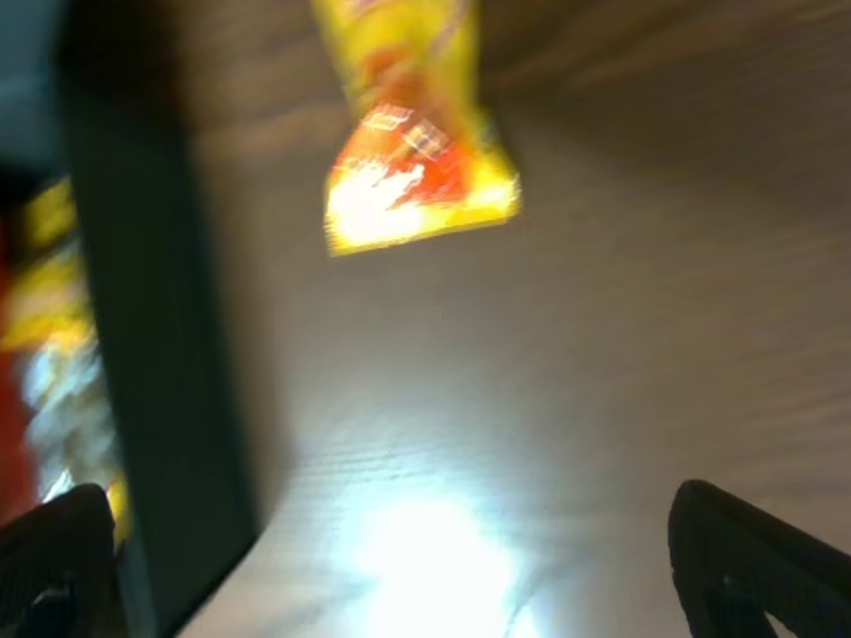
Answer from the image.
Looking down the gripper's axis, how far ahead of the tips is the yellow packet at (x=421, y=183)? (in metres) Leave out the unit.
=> 0.129
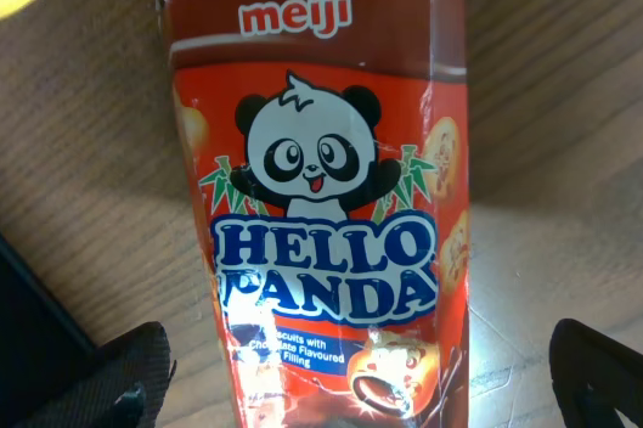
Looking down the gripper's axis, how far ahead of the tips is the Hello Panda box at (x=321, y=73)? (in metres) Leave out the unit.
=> 0.013
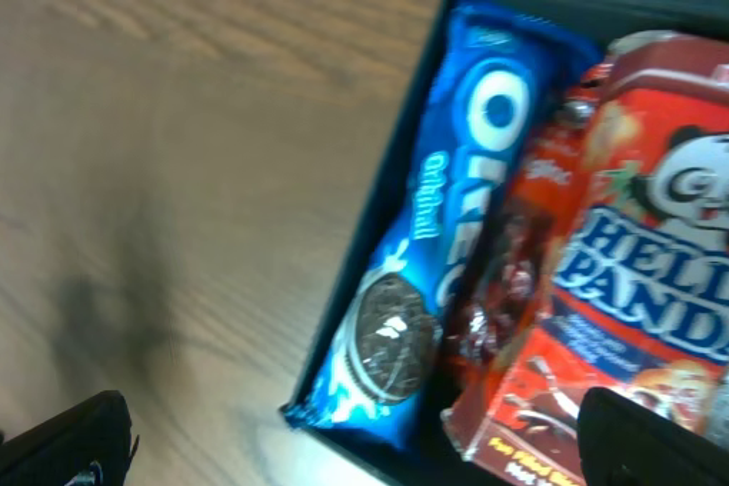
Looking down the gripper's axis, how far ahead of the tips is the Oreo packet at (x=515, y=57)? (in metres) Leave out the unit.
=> 0.097
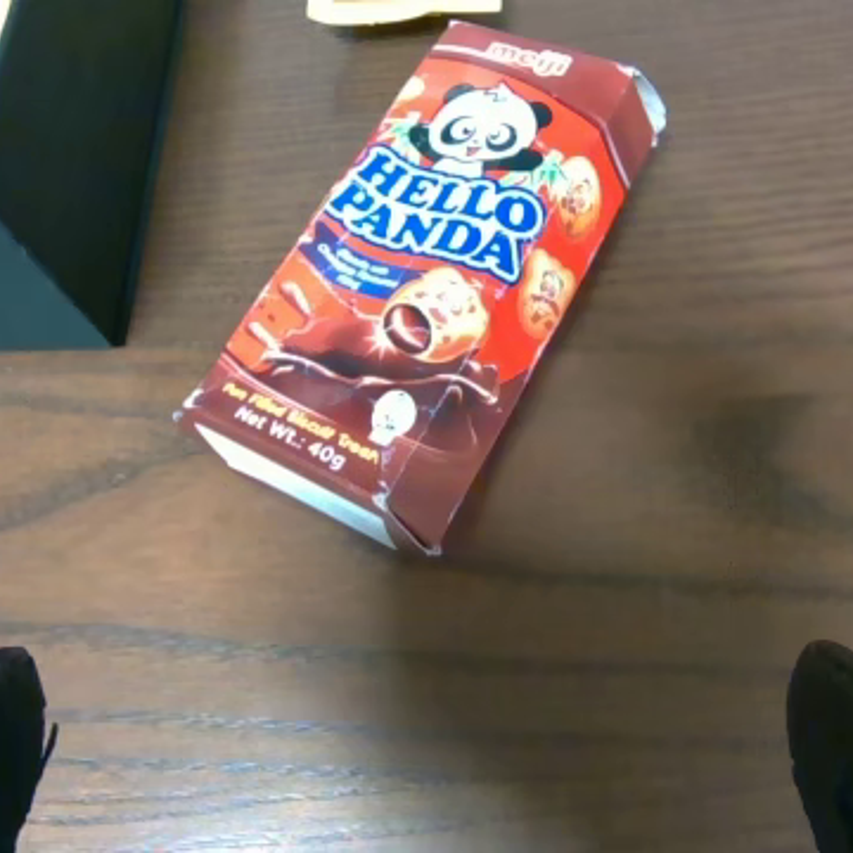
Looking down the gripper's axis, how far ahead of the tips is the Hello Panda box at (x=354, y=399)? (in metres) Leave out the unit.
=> 0.092
